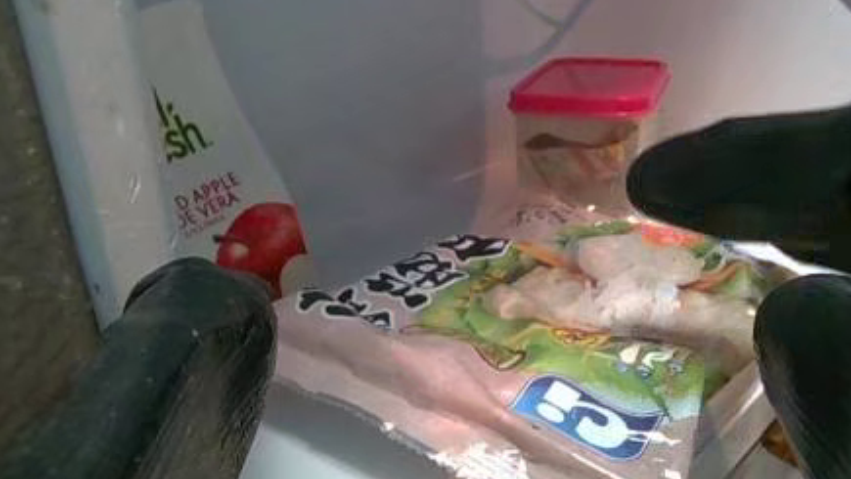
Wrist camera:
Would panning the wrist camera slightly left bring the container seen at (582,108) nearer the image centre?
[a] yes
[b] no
b
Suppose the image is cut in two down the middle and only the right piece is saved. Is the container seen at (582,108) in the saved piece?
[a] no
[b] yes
b
